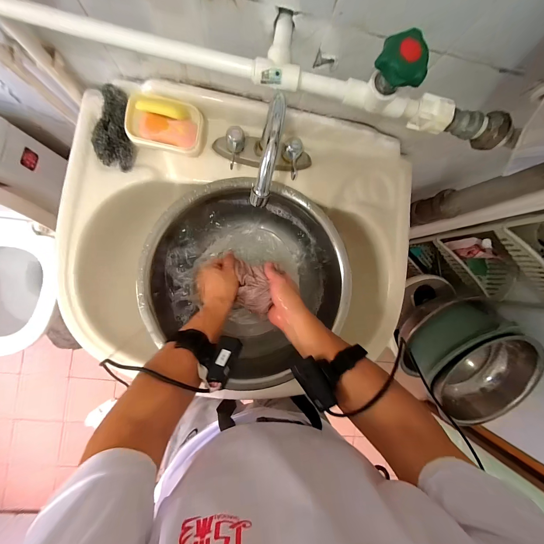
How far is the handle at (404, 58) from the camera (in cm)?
25.7
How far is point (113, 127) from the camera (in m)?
0.41
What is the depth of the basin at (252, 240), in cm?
51.4
